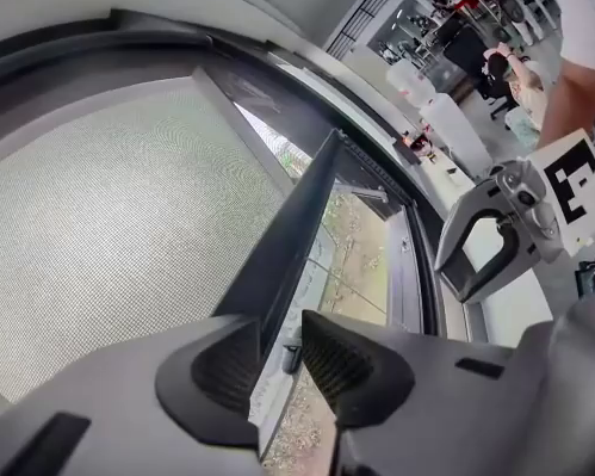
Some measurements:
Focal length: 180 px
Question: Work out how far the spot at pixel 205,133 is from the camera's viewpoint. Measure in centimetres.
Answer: The depth is 40 cm.

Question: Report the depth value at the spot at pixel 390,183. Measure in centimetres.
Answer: 47 cm or so.

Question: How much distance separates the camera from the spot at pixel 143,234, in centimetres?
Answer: Looks like 25 cm.

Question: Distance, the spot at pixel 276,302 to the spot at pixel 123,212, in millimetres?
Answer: Best guess: 312 mm.

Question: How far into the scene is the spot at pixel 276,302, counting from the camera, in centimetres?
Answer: I'd estimate 12 cm.

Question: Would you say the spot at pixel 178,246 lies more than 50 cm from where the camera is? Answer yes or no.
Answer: no

